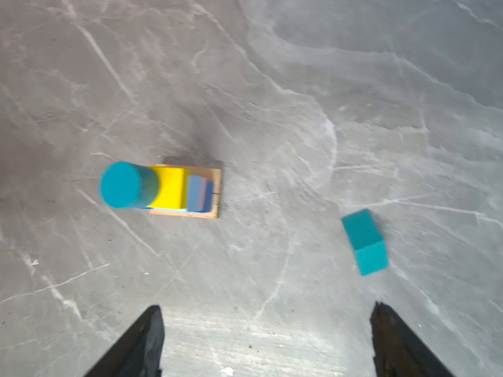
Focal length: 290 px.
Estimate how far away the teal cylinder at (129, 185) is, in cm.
18.5
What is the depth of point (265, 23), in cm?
35.2
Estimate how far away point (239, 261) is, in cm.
31.6
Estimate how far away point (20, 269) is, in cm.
34.0
